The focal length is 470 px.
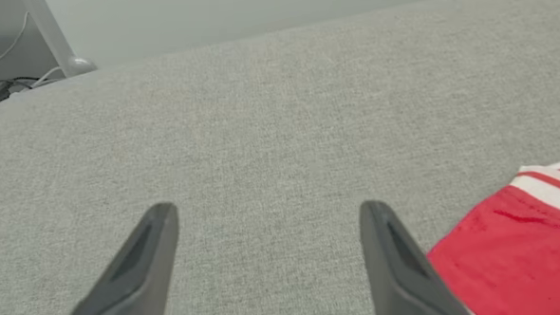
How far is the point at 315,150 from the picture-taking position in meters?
0.28

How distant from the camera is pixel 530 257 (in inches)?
8.04

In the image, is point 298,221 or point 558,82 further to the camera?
point 558,82

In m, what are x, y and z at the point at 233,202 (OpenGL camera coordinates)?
(-0.027, -0.026, -0.262)

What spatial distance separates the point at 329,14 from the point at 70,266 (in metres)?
0.51

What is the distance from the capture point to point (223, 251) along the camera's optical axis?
0.24 metres

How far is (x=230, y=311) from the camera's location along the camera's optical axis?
0.708ft

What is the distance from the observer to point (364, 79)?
1.069 ft

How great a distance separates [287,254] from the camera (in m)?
0.23

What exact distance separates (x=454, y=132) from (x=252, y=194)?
0.12 metres

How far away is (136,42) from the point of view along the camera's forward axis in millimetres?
658

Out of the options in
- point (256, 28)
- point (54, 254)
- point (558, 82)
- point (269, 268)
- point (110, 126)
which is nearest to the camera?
point (269, 268)

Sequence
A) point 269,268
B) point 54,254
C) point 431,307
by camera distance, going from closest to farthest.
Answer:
1. point 431,307
2. point 269,268
3. point 54,254

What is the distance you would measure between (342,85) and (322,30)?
93mm

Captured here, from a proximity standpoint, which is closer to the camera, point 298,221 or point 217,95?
point 298,221

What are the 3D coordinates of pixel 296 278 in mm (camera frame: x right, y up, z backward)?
(8, -59, -223)

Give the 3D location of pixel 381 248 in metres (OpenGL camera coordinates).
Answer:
(0.020, -0.018, -0.091)

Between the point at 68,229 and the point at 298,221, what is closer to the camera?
the point at 298,221

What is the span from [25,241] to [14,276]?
0.03 meters

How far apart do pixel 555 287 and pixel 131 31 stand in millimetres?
603

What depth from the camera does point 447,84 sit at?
307mm

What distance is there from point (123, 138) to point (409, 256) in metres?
0.27

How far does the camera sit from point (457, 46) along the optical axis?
0.34 meters
